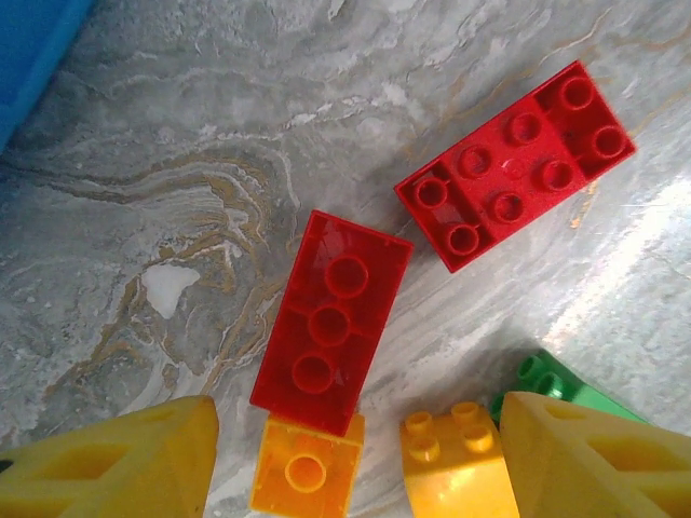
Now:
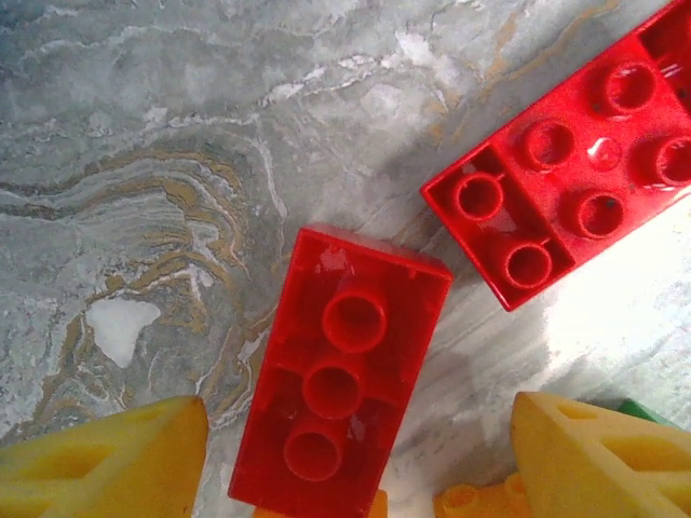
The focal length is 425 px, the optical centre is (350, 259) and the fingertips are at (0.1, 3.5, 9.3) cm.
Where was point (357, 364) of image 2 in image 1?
[347, 308]
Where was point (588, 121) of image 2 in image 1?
[502, 147]
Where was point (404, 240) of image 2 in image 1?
[383, 227]
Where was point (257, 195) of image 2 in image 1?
[278, 191]
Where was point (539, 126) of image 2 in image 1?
[472, 149]
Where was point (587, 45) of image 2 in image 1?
[511, 98]
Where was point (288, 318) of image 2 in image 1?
[301, 273]
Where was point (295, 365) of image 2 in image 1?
[303, 308]
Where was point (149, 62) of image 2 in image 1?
[206, 93]
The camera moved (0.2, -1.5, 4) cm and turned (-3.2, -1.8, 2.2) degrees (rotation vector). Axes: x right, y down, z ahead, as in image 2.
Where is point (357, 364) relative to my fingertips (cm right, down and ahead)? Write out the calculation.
Match in image 1: (347, 308)
Lens distortion: small
With the camera's turn undone = (347, 308) rotated by (3.2, 1.8, -2.2) degrees = (362, 284)
Disparity in y = 284 - 364 = -80 px
Pixels from centre = 284 - 259 = 25 px
Depth = (focal length * move down - pixels from centre * move ahead) / disparity = (425 * (-1.5) - 25 * 4) / (-80) = (-637.5 - 100) / (-80) = -737.5 / (-80) = 9.2 cm
Right of the camera = (x - centre x) * depth / focal length = (357 - 350) * 9.2 / 425 = 0.2 cm
Down from the camera = (y - centre y) * depth / focal length = (364 - 259) * 9.2 / 425 = 2.3 cm
From the fingertips = (right, down, depth) - fingertips = (0.2, 2.3, 9.2) - (0.1, 3.5, 9.3) = (0.1, -1.2, -0.1) cm
Between the fingers? maybe
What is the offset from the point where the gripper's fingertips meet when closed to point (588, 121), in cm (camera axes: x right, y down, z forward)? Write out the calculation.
Match in image 1: (502, 147)
Lens distortion: small
With the camera's turn undone = (502, 147) rotated by (3.2, 1.8, -2.2) degrees = (515, 113)
Disparity in x = 515 - 588 = -73 px
Pixels from centre = 515 - 350 = 165 px
Depth = (focal length * move right - pixels from centre * move ahead) / disparity = (425 * 0.2 - 165 * 4) / (-73) = (85 - 660) / (-73) = -575 / (-73) = 7.9 cm
Right of the camera = (x - centre x) * depth / focal length = (588 - 350) * 7.9 / 425 = 4.4 cm
Down from the camera = (y - centre y) * depth / focal length = (121 - 259) * 7.9 / 425 = -2.6 cm
From the fingertips = (right, down, depth) - fingertips = (4.4, -2.6, 7.9) - (0.1, 3.5, 9.3) = (4.3, -6.1, -1.4) cm
Between the fingers? no
